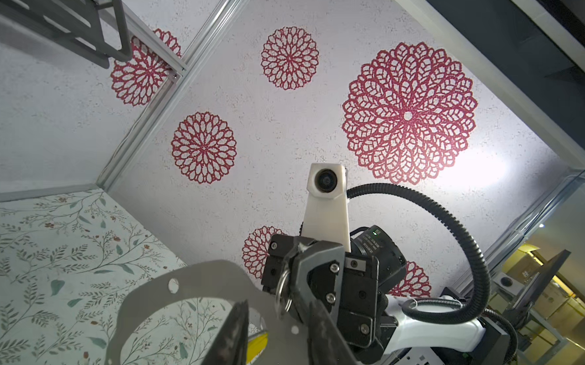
> In this image, is point column 259, row 57 over 33 cm away from the camera?
yep
> Guess how far point column 436, row 137 is from the lens. Measure in cm.
About 69.5 cm from the camera.
> Next: point column 16, row 76 or point column 153, row 190, which is closer to the camera?
Point column 16, row 76 is nearer.
